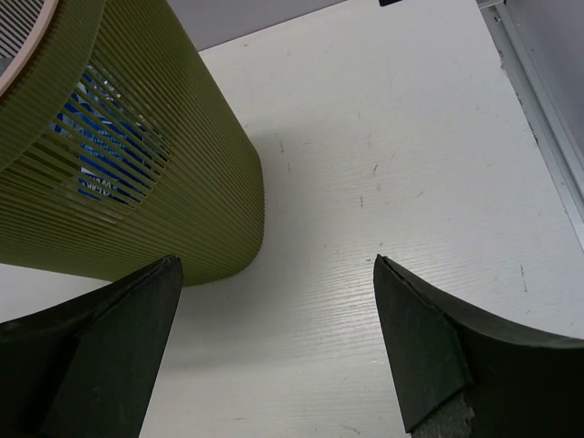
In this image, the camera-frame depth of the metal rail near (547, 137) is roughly 37 cm.
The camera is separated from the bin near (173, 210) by 27 cm.
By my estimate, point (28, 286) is 52 cm from the camera.
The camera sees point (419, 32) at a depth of 46 cm.
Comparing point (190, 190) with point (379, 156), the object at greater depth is point (379, 156).
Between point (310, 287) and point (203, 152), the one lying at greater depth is point (310, 287).
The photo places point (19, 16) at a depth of 32 cm.
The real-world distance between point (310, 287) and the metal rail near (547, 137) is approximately 30 cm.
